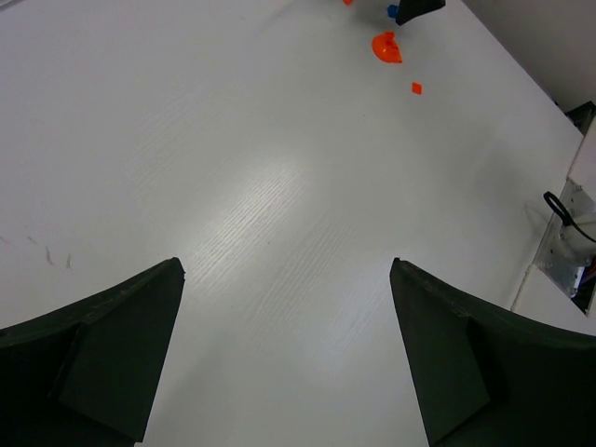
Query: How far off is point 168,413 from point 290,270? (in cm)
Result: 18.3 cm
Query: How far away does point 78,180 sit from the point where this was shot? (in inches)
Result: 14.1 in
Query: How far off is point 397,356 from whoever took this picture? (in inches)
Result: 17.2 in
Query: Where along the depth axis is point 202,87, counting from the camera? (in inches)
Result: 16.9 in
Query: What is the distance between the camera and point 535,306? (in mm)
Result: 537 mm
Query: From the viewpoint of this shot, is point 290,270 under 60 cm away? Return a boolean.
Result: True
